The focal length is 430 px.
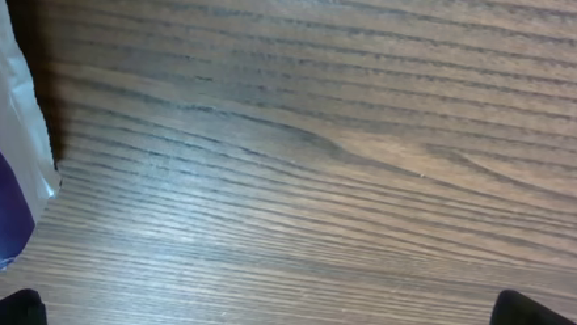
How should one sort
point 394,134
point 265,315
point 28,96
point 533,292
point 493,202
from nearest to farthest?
point 28,96
point 394,134
point 493,202
point 265,315
point 533,292

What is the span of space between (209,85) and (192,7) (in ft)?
0.090

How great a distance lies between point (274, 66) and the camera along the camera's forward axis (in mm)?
150

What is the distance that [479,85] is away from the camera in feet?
0.551

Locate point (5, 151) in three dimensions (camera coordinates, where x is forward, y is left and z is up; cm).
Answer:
(11.0, 7.7, 0.3)

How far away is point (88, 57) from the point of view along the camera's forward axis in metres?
0.137

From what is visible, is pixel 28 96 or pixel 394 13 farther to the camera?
pixel 394 13

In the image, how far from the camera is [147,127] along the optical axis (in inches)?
6.10

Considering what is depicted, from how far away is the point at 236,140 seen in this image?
0.164 meters

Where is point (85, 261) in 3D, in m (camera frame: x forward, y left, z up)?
(0.186, 0.092, -0.045)

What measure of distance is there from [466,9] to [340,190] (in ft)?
0.274

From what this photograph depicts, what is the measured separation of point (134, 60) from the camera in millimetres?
141

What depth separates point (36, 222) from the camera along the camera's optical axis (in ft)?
0.406

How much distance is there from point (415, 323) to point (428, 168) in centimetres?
11.1

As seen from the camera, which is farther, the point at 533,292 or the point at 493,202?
the point at 533,292

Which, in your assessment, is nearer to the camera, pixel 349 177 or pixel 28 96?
pixel 28 96

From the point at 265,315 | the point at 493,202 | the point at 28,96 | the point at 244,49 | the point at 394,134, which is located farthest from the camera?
the point at 265,315

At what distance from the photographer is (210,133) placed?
0.161 metres

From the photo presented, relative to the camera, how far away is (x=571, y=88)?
0.576 feet

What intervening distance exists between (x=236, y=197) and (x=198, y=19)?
7.5cm

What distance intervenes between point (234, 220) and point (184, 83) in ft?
0.220

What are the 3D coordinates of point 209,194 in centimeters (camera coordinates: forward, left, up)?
(17.7, 3.3, -1.3)
